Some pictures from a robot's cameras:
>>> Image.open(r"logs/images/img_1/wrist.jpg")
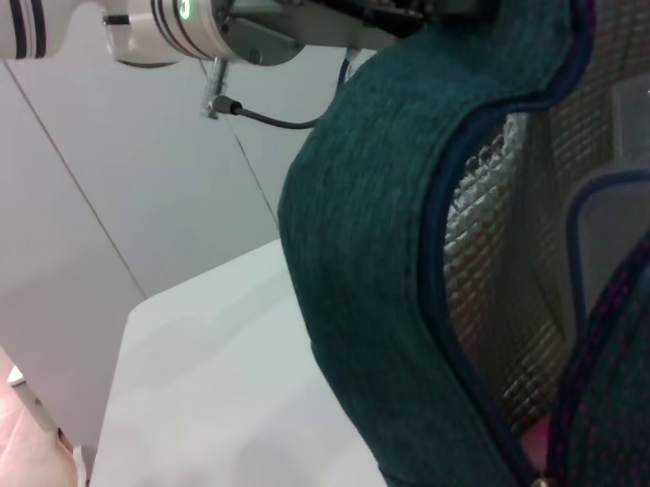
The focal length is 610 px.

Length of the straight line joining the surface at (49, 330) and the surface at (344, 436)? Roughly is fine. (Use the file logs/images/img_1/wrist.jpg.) 1.3m.
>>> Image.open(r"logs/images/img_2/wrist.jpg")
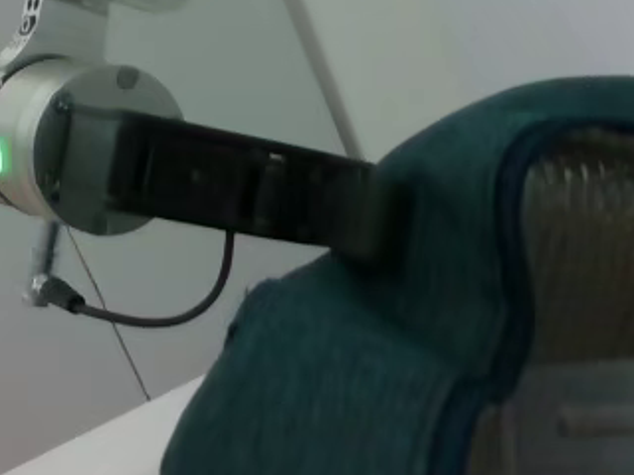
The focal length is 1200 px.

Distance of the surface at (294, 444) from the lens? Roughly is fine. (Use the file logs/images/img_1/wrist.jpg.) 0.3m.
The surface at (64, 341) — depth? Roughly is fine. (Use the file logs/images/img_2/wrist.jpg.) 1.5m.
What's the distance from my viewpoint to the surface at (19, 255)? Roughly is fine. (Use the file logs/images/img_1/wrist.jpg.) 1.4m.
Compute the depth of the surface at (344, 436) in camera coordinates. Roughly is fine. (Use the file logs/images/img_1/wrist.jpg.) 0.3m.
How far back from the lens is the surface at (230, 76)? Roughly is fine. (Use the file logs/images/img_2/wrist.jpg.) 1.5m.
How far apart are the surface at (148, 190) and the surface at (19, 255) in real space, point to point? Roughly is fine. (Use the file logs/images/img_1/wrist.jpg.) 0.3m.
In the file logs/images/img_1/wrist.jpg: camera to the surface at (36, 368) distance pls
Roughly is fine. 1.5m.
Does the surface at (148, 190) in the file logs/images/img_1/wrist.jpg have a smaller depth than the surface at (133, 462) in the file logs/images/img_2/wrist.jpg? Nope.
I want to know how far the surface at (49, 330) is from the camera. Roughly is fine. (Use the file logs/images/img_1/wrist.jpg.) 1.4m.
